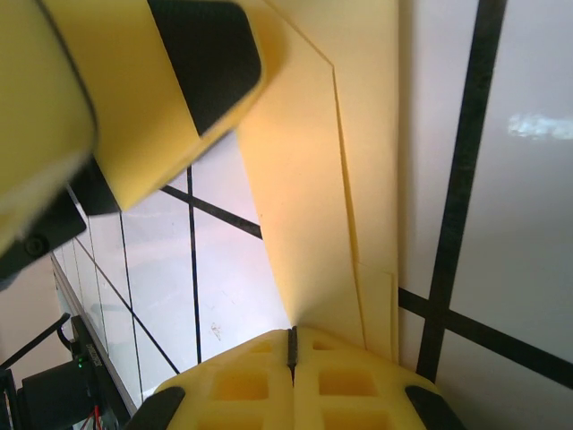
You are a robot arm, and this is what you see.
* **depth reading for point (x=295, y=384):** 6.4 centimeters
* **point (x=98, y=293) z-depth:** 32.6 centimeters
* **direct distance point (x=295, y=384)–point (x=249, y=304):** 5.6 centimeters
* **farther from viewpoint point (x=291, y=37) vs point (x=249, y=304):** point (x=249, y=304)
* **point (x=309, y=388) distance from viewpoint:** 6.3 centimeters
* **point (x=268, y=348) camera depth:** 8.0 centimeters
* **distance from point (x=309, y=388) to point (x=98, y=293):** 32.0 centimeters
